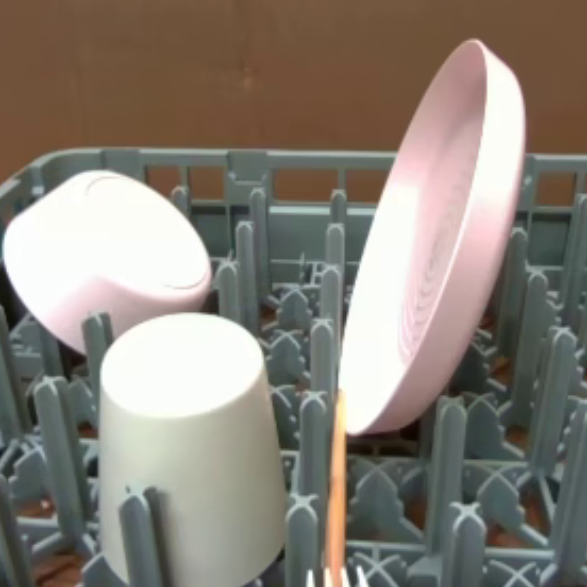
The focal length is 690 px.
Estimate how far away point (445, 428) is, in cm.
26.0
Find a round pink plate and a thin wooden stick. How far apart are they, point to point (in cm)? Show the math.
Round pink plate: pixel (447, 205), depth ≈ 36.3 cm
Thin wooden stick: pixel (334, 556), depth ≈ 23.6 cm
Gap in the image plane ≈ 14.3 cm
Depth gap = 36.3 − 23.6 = 12.7 cm
Straight-line distance = √(gap in the image plane² + depth gap²) = √(14.3² + 12.7²) = 19.1 cm
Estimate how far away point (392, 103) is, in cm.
59.7
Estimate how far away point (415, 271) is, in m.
0.374
